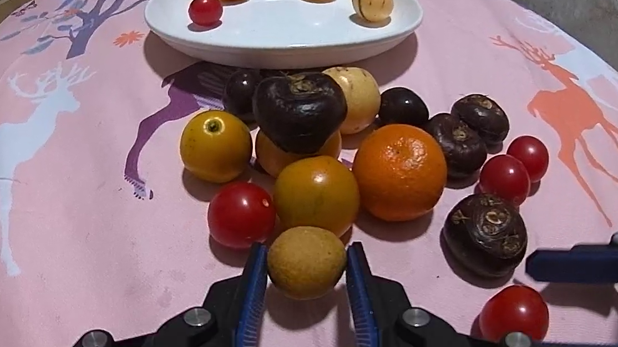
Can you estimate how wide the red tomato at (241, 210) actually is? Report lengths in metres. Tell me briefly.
The red tomato at (241, 210) measures 0.028 metres across.
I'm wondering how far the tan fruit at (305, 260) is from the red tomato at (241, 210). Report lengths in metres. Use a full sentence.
The distance separating the red tomato at (241, 210) and the tan fruit at (305, 260) is roughly 0.038 metres.
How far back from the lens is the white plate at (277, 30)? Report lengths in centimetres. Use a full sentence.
Looking through the camera, the white plate at (277, 30) is about 28.7 centimetres away.
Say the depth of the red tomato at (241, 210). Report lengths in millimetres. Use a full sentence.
From the viewpoint of this photo, the red tomato at (241, 210) is 135 millimetres away.
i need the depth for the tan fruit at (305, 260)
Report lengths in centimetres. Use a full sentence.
The distance between the lens and the tan fruit at (305, 260) is 11.2 centimetres.
